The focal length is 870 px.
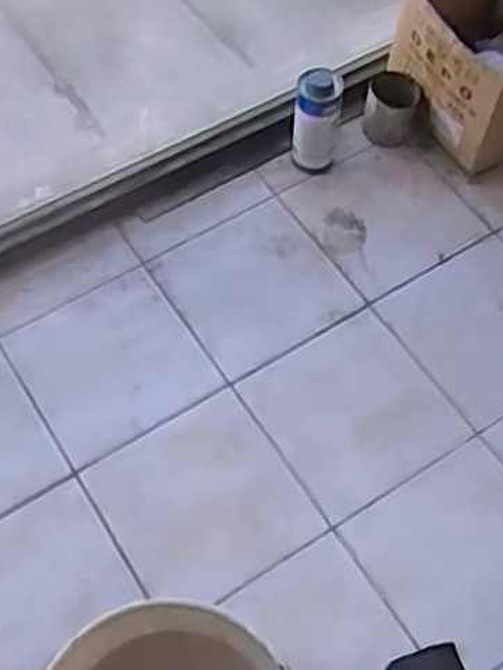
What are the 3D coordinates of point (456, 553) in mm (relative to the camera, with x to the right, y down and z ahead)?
(326, 347, 1391)

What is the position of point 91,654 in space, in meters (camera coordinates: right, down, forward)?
(-0.192, 0.383, 1.041)

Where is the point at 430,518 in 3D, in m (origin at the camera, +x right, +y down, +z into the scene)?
(0.289, 0.297, 1.414)

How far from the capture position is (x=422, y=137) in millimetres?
1773

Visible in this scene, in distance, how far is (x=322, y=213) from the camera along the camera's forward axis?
1.732 meters

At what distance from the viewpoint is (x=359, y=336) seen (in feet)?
5.206

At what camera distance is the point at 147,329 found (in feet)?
5.254

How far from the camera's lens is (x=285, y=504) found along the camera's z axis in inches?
55.93

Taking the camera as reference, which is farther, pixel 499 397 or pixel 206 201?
pixel 206 201

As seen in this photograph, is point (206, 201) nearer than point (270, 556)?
No

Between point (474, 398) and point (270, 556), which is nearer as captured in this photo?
point (270, 556)

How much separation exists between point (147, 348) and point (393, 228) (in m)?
0.535

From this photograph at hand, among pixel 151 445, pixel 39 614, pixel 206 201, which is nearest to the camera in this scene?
pixel 39 614

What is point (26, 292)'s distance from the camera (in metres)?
1.683

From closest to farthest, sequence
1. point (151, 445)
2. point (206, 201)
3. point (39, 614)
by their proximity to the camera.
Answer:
1. point (39, 614)
2. point (151, 445)
3. point (206, 201)

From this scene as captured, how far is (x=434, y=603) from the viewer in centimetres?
135.8

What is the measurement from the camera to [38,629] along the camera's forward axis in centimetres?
131.5

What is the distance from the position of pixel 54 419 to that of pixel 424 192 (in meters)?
0.841

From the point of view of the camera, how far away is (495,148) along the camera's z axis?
1.707 metres

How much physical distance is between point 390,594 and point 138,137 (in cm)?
101.0

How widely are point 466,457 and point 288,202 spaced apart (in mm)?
614

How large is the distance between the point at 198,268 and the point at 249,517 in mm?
513

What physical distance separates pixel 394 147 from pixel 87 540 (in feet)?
3.232
